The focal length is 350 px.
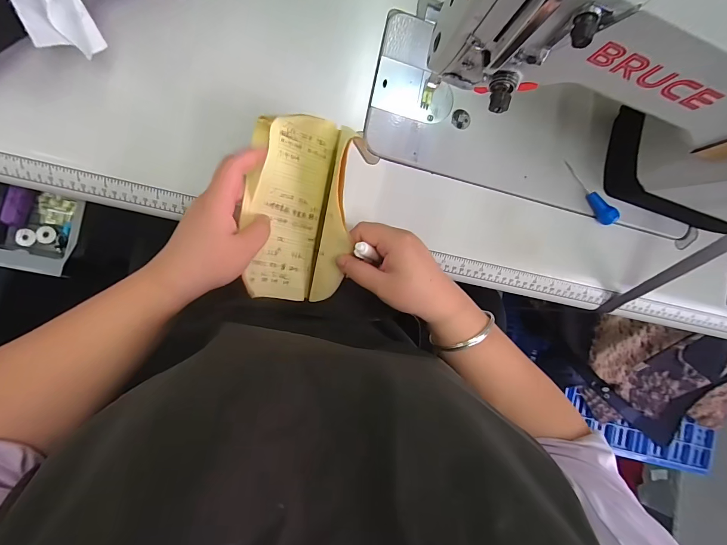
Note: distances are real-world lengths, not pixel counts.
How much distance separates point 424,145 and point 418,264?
185mm

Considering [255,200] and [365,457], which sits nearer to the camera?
[365,457]

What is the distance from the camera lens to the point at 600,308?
490 millimetres

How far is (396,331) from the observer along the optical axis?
20.08 inches

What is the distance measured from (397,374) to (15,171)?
1.417 ft

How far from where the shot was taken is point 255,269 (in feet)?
1.154

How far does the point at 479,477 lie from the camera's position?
0.208m

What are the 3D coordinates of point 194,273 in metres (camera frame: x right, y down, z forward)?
(-0.134, 0.001, 0.279)

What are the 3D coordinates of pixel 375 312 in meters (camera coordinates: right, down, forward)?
(0.018, 0.057, 0.509)

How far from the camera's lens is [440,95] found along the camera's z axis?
16.91 inches

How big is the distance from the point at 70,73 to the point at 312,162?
264mm

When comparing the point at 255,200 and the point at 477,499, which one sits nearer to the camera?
the point at 477,499

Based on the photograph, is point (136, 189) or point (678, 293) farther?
point (678, 293)

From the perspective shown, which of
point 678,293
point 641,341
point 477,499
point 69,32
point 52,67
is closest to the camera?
point 477,499

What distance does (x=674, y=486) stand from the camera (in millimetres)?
1323

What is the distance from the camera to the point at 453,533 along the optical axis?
18.8cm

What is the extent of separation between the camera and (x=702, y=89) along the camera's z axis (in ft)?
0.878

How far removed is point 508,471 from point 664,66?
1.001 ft

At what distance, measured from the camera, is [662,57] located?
25.4 centimetres

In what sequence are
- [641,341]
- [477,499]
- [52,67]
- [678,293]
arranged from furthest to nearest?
[641,341] → [678,293] → [52,67] → [477,499]

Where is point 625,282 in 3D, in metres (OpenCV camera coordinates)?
(0.355, 0.013, 0.477)

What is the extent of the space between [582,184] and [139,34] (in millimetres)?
543

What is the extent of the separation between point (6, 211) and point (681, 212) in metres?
0.769
